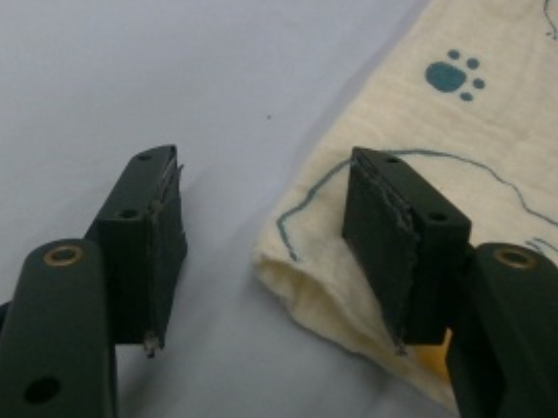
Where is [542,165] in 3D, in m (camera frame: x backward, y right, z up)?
(-0.115, 0.064, 0.011)

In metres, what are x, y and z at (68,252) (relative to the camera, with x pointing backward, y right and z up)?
(-0.070, -0.034, -0.007)

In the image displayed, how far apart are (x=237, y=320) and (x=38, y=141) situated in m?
0.070

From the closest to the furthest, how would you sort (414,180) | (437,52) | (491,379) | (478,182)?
(491,379), (414,180), (478,182), (437,52)

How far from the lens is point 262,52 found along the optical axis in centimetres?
13.8

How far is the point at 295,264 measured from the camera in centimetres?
10.1

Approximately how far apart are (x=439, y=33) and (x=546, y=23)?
4.4 centimetres

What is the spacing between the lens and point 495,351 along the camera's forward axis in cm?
6.0

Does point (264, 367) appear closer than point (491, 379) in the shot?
No

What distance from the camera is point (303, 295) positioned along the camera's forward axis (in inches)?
4.04

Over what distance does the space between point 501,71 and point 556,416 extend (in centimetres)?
10.7

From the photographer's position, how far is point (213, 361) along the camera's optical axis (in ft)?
0.314

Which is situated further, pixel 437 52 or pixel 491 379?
pixel 437 52

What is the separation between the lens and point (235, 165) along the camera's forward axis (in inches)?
4.65

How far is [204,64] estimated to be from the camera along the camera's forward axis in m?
0.132

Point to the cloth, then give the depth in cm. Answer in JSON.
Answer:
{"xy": [521, 103], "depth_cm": 12.4}

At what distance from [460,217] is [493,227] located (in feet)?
0.118

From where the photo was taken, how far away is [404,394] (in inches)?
3.91
